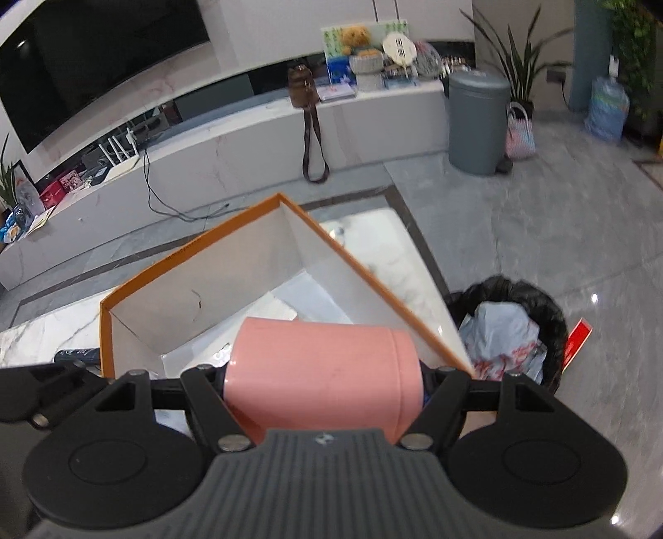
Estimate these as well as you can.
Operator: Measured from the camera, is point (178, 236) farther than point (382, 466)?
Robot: yes
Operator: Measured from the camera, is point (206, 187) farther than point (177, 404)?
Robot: yes
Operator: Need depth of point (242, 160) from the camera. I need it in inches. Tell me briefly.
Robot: Point (242, 160) sits 46.1 inches from the camera.
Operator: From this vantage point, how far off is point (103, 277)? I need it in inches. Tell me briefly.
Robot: The depth of point (103, 277) is 45.4 inches.
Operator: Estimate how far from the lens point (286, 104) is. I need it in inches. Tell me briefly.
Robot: Measured from the camera, point (286, 104) is 45.0 inches away.
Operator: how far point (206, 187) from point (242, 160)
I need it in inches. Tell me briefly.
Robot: In the real scene, point (206, 187) and point (242, 160) are separated by 8.0 inches, point to point.
